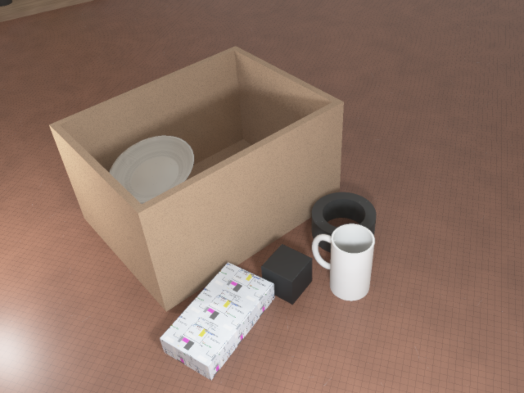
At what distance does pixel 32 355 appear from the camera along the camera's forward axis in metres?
0.842

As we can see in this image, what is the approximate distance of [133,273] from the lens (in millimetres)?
949

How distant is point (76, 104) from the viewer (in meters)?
1.396

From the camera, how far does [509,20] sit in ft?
5.292

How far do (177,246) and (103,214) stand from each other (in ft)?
0.554

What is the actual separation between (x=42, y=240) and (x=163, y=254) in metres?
0.342

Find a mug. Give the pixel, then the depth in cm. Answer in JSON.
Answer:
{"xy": [348, 265], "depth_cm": 83.0}

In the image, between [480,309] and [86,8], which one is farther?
[86,8]

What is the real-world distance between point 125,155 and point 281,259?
35.6cm

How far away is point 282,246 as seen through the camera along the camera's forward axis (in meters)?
0.903

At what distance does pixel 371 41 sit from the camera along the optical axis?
5.126ft

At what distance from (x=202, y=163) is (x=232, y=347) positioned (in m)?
0.473

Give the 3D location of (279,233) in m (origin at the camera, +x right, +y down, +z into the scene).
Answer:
(0.032, 0.068, 0.993)

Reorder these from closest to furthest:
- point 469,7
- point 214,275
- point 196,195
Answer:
point 196,195, point 214,275, point 469,7

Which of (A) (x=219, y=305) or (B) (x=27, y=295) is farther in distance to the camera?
(B) (x=27, y=295)

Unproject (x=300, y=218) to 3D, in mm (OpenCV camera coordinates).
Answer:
(72, 40, 1014)

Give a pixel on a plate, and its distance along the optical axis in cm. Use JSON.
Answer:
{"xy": [153, 166], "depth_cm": 99.8}

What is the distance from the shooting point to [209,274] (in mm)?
916

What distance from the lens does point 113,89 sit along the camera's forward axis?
1441 millimetres
